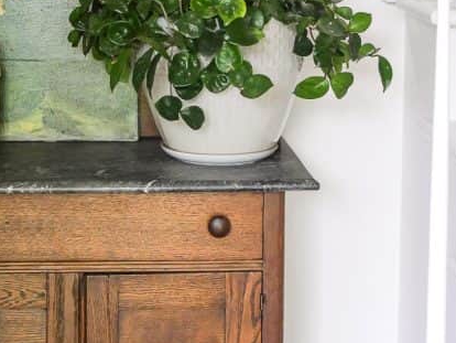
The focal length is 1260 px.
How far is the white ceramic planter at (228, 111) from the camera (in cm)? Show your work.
Edges: (155, 126), (301, 68)
True span ≈ 28.3 cm
Span in the image = √((301 − 155)² + (126 − 68)²) = 157 px
Depth = focal length × true span / span in the image = 1260 × 28.3 / 157 = 227.1 cm
